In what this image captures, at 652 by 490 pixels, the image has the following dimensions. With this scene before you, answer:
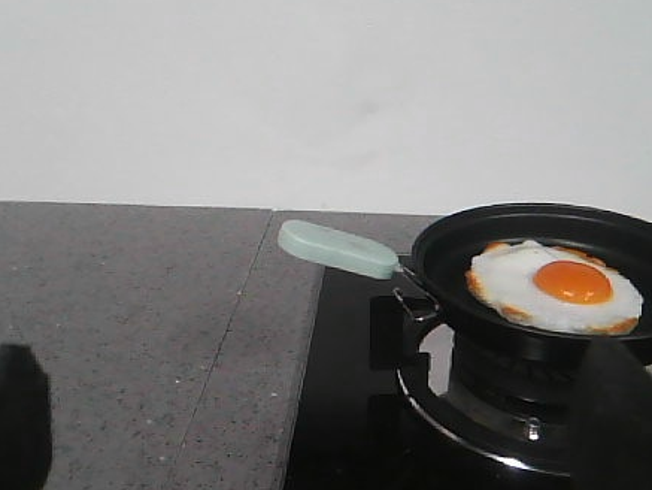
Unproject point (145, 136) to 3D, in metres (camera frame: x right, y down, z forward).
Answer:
(-0.171, -0.103, 0.697)

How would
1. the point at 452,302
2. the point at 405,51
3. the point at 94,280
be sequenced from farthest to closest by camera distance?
the point at 405,51 → the point at 94,280 → the point at 452,302

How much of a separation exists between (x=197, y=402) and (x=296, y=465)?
0.084 m

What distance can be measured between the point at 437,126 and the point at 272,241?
185mm

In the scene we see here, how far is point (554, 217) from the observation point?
1.593ft

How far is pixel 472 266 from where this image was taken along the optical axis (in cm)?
44.6

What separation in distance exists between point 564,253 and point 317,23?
31.0 centimetres

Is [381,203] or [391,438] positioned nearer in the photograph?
[391,438]

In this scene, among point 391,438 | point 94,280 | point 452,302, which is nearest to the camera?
point 452,302

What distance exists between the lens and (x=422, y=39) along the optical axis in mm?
635

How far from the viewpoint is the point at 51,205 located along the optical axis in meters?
0.729

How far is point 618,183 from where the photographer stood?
0.680 metres

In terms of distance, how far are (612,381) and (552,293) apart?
1.075 feet

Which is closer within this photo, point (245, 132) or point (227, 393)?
point (227, 393)

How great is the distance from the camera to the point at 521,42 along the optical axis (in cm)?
62.9

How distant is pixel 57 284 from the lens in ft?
1.895

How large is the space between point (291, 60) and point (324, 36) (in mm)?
36

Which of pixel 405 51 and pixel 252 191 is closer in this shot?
pixel 405 51

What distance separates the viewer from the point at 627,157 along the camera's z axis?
667 millimetres

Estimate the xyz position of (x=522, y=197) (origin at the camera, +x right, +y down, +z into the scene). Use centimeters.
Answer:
(18.7, -4.5, 69.5)

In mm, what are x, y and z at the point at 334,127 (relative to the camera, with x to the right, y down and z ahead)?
(8, -109, 678)

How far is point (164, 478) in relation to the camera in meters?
0.383

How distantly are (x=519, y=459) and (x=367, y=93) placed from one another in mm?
380
